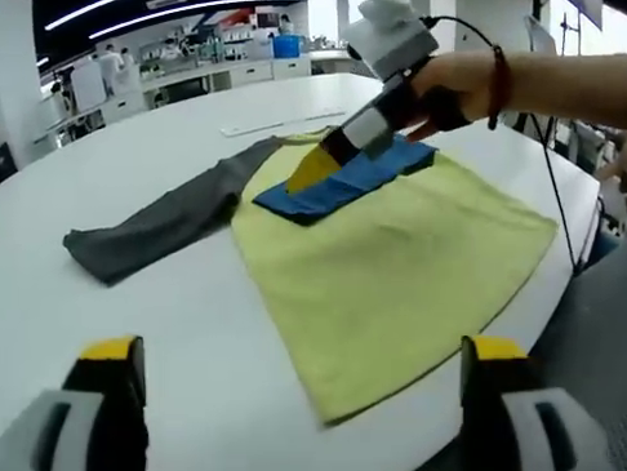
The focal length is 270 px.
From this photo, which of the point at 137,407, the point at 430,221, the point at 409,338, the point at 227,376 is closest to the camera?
the point at 137,407

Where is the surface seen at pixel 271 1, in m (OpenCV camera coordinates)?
(-0.914, -5.576, 4.674)

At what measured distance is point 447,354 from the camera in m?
0.175

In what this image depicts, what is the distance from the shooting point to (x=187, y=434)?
0.131 metres

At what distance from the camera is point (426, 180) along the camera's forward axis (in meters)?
0.358

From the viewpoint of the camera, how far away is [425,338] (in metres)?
0.187

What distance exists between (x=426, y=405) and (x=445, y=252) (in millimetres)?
156

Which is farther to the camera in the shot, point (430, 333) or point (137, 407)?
point (430, 333)

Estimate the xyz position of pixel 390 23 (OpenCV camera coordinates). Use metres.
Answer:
(0.068, -0.177, 0.172)

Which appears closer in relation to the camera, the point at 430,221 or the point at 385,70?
the point at 385,70

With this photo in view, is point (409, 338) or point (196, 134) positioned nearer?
point (409, 338)

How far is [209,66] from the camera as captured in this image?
243.0 centimetres

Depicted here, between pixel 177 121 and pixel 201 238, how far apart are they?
1.850 feet

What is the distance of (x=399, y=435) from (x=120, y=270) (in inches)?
11.63

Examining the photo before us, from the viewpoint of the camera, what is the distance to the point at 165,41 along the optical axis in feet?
13.745

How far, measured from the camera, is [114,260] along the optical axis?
0.798ft

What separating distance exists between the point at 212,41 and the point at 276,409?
623.7cm

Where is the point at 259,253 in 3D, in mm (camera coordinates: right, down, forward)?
(-52, 18, 262)

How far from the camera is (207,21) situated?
440.4 centimetres

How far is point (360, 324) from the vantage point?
20.0 centimetres

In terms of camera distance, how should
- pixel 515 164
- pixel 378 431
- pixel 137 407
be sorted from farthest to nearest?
pixel 515 164, pixel 378 431, pixel 137 407

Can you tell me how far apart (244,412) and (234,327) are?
7.1 cm

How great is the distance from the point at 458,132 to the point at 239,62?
8.182ft
